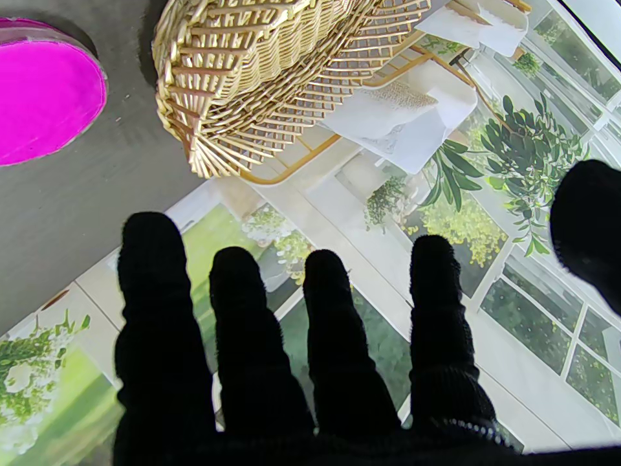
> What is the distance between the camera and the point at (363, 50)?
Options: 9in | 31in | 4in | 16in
16in
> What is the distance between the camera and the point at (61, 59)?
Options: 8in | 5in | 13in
8in
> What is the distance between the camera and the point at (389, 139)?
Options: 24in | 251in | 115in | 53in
24in
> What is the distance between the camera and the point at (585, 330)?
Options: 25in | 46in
25in
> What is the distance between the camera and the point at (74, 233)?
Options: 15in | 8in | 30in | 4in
15in
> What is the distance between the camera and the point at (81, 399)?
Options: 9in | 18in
18in
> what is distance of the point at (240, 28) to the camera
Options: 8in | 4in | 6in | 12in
8in
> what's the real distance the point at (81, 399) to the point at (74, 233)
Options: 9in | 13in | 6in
9in
